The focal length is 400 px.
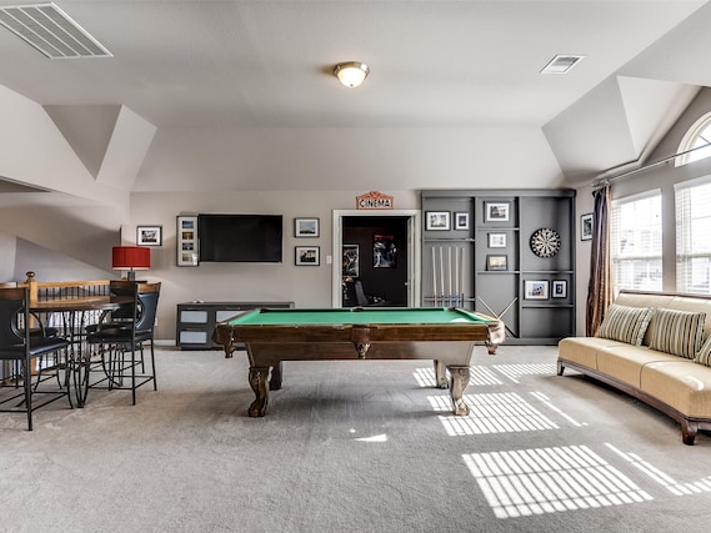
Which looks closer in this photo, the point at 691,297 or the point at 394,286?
the point at 691,297

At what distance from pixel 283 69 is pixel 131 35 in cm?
125

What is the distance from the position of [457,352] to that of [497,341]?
13.9 inches

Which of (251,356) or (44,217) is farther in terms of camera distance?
(44,217)

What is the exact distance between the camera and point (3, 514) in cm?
194

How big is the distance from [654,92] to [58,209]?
309 inches

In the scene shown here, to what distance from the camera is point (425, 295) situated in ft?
20.9

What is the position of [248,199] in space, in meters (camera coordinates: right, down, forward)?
(-1.68, -1.06, 6.33)

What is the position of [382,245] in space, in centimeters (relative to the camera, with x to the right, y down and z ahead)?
(62, -48, 919)

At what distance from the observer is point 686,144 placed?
14.2 feet

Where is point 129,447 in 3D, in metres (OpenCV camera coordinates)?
(-1.49, 1.19, 2.66)

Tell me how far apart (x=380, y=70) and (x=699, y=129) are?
3.39 metres

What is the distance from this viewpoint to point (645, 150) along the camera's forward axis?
15.6ft

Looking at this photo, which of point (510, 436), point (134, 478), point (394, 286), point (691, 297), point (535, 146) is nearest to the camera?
point (134, 478)

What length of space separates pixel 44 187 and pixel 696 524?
6.33 metres

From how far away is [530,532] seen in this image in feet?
5.95

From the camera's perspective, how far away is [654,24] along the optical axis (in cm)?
311

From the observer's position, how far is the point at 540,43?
3.35 metres

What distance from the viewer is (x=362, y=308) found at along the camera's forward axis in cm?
408

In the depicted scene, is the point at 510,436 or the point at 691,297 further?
the point at 691,297

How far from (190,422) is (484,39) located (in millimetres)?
3822

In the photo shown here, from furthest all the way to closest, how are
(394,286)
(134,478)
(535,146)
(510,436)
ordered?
(394,286)
(535,146)
(510,436)
(134,478)

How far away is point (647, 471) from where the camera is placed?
235 cm
